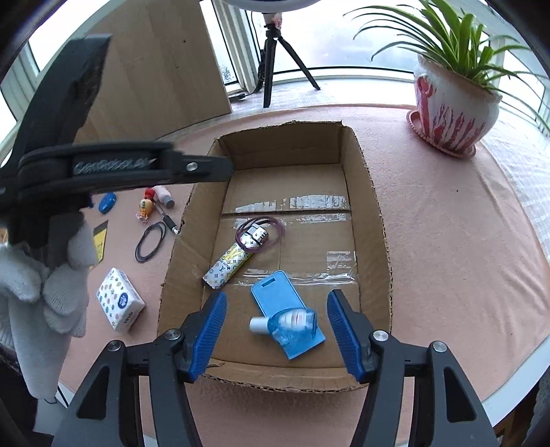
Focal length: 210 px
Pick the nearer of point (359,228) and point (227,372). point (227,372)
Pick the nearer of point (398,332) and point (443,174). point (398,332)
Pick the nearer of the patterned tube at pixel (227,266) and point (280,188). the patterned tube at pixel (227,266)
